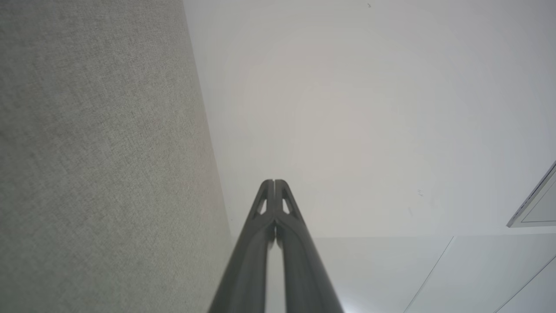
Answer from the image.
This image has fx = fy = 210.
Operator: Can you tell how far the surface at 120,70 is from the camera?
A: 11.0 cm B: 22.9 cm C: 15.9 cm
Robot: C
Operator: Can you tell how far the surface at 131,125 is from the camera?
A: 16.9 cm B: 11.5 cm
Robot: A
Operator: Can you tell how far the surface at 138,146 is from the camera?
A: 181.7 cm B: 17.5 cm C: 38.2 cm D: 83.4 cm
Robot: B
